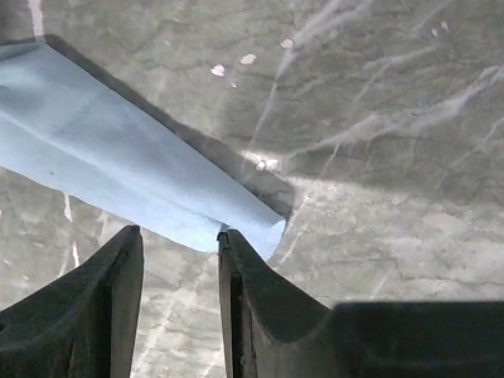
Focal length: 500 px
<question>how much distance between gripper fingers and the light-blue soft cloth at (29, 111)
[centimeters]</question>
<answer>Approximately 7.9 centimeters</answer>
